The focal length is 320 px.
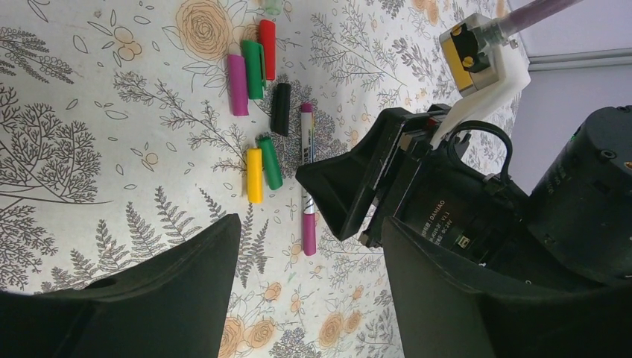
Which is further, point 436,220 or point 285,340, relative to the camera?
point 285,340

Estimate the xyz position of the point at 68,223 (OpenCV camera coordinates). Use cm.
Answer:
(-13.9, 2.3, 17.6)

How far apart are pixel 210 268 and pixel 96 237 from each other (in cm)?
12.3

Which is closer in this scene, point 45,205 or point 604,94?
point 45,205

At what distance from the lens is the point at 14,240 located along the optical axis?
16.2cm

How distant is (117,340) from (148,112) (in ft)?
0.556

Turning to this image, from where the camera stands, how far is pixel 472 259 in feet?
0.587

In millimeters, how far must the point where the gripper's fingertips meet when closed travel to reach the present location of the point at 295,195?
145

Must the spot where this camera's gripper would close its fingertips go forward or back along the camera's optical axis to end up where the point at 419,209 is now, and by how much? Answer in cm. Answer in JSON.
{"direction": "forward", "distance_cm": 4.7}

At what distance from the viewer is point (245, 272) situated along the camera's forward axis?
267 mm

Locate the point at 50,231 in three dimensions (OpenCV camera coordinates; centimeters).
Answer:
(-14.4, 2.7, 17.1)

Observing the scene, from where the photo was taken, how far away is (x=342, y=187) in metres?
0.240

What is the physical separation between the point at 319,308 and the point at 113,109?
26.9 cm

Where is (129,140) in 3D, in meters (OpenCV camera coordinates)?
(-0.113, -0.025, 0.191)

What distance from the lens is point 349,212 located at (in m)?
0.226

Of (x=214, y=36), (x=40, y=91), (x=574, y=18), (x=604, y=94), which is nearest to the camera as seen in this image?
(x=40, y=91)

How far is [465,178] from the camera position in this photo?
0.626 ft

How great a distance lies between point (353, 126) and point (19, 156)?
0.261m

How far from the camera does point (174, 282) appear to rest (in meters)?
0.081

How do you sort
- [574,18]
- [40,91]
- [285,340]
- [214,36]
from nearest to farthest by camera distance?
[40,91] → [214,36] → [285,340] → [574,18]

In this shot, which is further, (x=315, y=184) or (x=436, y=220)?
(x=315, y=184)

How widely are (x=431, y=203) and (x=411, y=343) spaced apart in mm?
103

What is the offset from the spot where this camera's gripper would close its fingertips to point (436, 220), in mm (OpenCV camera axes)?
(73, 4, 41)

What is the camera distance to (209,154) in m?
0.228

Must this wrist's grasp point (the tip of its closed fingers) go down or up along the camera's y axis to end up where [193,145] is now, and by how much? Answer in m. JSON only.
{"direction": "up", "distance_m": 0.044}

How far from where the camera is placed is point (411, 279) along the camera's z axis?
106 mm

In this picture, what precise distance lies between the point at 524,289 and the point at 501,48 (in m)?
0.137
